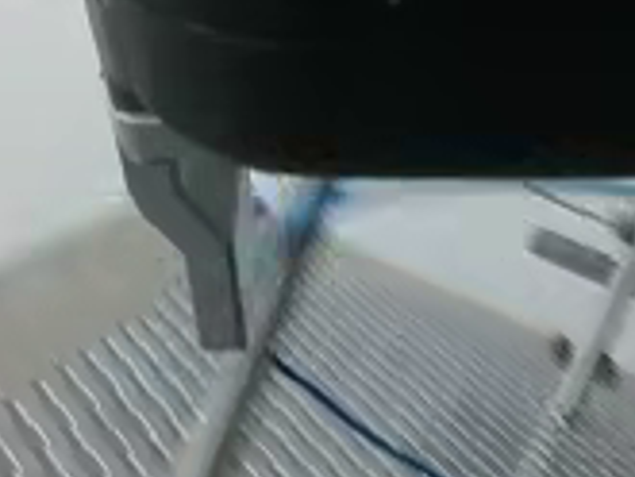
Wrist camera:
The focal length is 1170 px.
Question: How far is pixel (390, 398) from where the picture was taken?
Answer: Roughly 0.515 m.

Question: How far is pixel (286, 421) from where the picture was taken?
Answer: Roughly 0.446 m.

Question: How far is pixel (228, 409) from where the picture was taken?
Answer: Roughly 0.278 m.

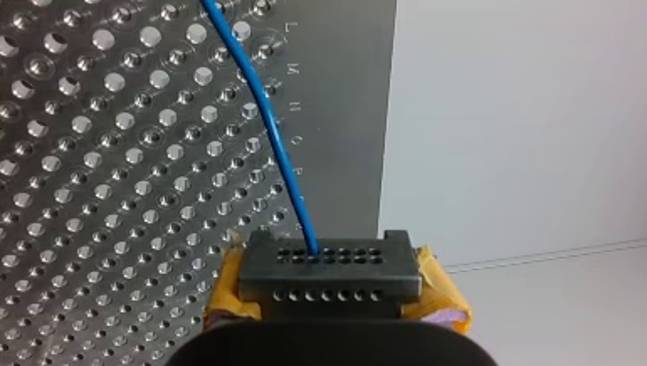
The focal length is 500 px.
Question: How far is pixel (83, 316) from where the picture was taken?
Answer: Roughly 0.313 m.

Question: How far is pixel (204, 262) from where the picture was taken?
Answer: Roughly 0.307 m.

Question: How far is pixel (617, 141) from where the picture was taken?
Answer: Roughly 1.187 m.

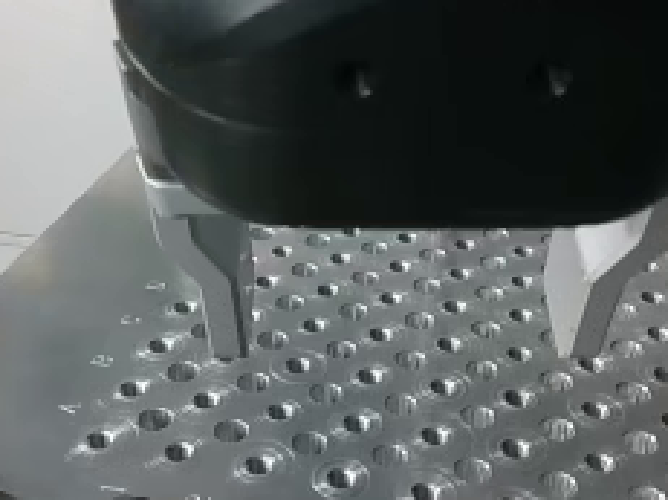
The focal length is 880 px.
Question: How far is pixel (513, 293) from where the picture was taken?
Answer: Roughly 0.276 m.

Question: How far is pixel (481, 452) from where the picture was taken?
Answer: Roughly 0.213 m.

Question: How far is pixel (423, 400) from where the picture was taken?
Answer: Roughly 0.230 m.

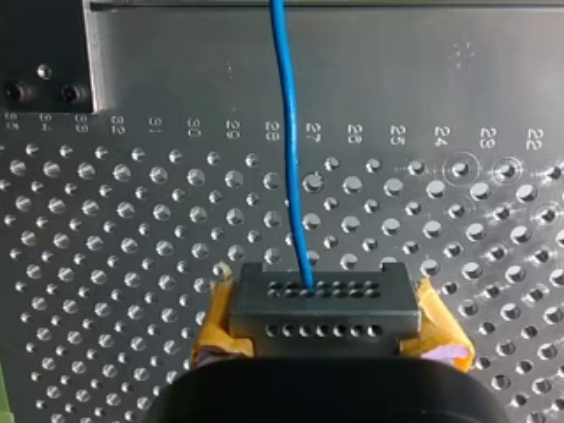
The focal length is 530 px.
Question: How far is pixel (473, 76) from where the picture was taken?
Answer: Roughly 0.231 m.

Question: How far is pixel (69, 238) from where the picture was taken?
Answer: Roughly 0.302 m.

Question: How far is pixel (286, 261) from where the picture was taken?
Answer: Roughly 0.276 m.

